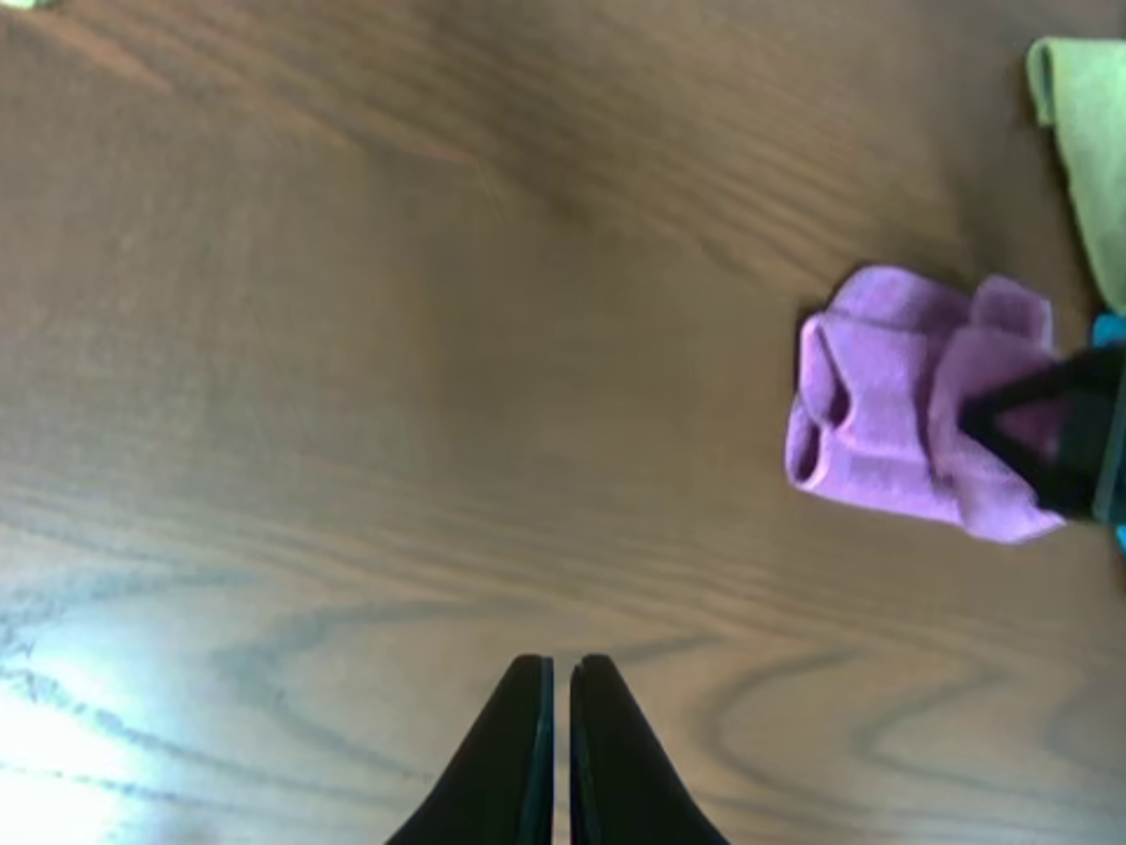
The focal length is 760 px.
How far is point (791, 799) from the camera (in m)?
0.380
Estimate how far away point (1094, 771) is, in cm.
45.5
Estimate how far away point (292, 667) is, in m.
0.302
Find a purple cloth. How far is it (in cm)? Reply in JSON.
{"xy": [913, 348], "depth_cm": 41.4}
